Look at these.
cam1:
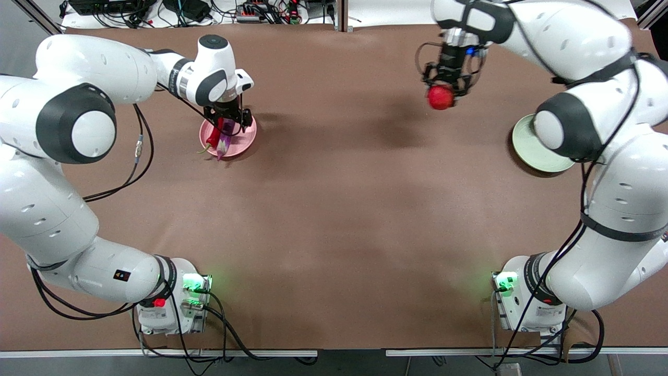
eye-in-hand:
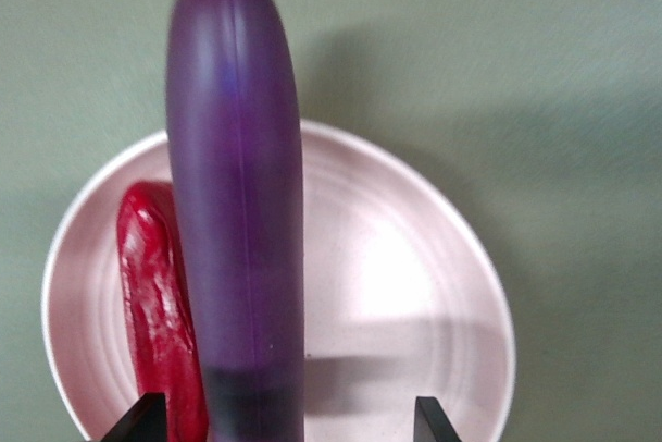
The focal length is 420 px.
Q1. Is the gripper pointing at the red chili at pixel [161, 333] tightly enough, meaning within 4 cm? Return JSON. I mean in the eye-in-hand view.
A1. {"answer": false}

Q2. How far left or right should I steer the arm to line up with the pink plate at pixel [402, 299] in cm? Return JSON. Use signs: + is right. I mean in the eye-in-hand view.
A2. {"right_cm": 4.6}

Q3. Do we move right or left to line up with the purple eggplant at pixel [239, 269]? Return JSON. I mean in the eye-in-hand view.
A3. {"answer": "left"}

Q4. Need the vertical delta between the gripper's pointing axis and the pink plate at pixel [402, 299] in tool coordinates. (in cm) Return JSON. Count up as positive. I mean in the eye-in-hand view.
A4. {"up_cm": 4.5}

